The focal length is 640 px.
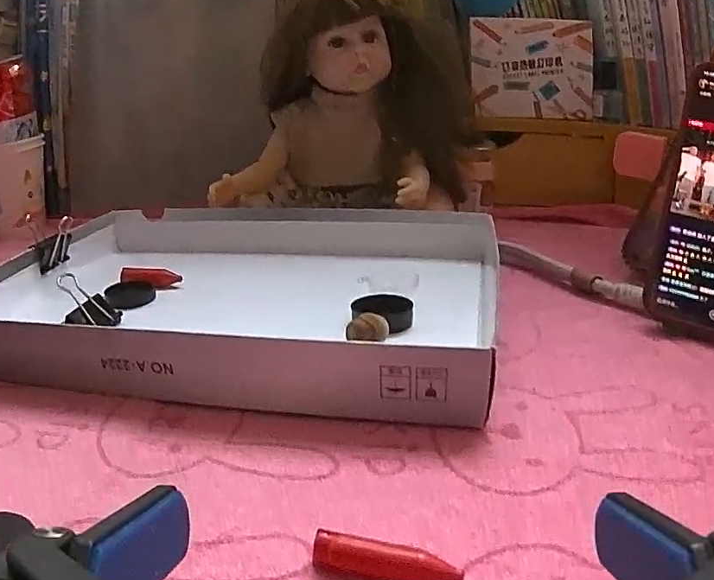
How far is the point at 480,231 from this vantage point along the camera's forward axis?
450mm

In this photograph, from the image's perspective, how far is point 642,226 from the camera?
41.2cm

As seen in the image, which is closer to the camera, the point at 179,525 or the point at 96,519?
the point at 179,525

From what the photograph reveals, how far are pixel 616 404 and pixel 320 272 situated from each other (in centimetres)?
23.1

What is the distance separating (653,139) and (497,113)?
18.5cm

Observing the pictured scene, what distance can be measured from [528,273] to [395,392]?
21.4 cm

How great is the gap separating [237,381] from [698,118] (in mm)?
302

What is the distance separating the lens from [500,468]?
0.749ft

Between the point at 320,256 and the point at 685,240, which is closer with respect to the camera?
the point at 685,240

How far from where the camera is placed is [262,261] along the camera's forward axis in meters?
0.465

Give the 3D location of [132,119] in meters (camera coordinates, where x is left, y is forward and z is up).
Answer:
(0.235, 0.632, 0.180)

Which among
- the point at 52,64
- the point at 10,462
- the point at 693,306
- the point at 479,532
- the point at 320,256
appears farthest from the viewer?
the point at 52,64

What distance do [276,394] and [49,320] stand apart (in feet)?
0.626

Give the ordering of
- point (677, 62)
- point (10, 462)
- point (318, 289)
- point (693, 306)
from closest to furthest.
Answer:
point (10, 462) < point (693, 306) < point (318, 289) < point (677, 62)

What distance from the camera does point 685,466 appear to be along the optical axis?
22.0 centimetres

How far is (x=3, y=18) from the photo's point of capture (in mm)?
583

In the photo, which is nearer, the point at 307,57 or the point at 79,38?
the point at 307,57

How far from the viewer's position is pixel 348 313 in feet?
1.220

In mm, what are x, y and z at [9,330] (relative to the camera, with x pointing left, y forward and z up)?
(169, 281, -17)

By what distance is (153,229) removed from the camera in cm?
50.0

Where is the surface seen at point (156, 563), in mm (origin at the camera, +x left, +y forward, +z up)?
(37, 106, -49)

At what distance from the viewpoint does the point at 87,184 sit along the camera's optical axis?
641 mm

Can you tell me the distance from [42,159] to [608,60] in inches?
22.84
